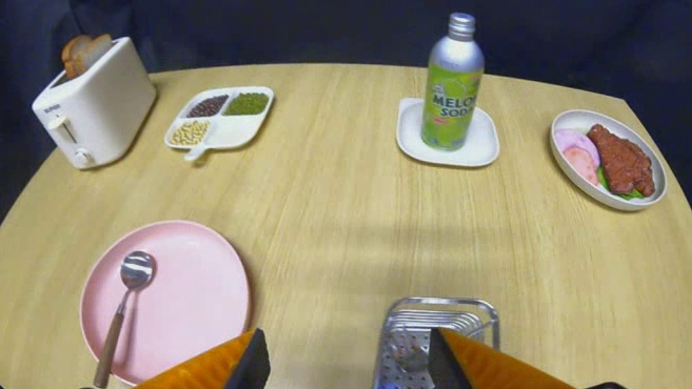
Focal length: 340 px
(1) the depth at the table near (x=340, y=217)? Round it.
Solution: 39 centimetres
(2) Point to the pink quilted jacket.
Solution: Not in view
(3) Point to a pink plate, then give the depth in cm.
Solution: (x=193, y=302), 31 centimetres
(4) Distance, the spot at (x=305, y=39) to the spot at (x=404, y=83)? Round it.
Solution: 28 centimetres
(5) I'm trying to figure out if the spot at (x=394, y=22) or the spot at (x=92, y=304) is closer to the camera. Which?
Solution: The spot at (x=92, y=304)
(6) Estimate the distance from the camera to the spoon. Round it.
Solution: 28 centimetres
